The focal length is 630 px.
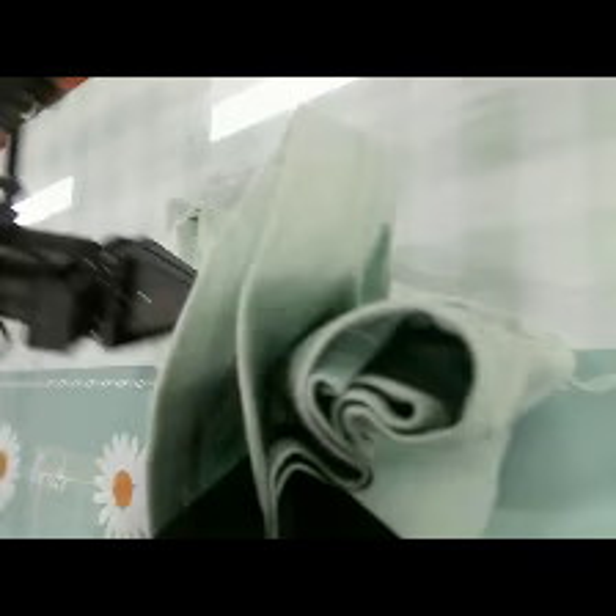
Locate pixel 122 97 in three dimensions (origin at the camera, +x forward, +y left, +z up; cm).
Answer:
(74.4, 17.1, 28.9)

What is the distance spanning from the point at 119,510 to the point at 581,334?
48.4 centimetres

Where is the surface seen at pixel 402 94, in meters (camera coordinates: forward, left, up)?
(0.466, -0.100, 0.183)

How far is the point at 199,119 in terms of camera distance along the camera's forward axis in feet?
2.079

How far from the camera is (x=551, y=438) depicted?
0.368 metres

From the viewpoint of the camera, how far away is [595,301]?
358 mm

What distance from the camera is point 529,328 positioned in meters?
0.383

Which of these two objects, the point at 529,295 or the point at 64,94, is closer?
the point at 529,295

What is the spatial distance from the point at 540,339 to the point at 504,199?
9.4cm

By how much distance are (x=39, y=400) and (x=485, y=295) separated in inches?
23.72

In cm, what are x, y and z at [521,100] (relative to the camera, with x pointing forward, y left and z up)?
(40.3, -16.2, 15.4)

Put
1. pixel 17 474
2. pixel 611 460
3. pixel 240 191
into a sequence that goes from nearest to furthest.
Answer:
pixel 611 460 < pixel 240 191 < pixel 17 474

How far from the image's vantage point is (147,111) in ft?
2.307

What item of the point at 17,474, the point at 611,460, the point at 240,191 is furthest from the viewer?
the point at 17,474

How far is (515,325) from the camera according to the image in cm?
38.9

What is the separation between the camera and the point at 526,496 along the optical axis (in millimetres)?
375

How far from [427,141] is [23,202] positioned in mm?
657

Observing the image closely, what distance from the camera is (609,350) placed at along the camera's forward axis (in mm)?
351

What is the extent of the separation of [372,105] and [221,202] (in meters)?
0.175

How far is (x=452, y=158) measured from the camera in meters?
0.432

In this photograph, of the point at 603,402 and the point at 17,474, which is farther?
the point at 17,474

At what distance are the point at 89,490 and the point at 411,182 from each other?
1.591 feet

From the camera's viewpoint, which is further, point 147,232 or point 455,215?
point 147,232
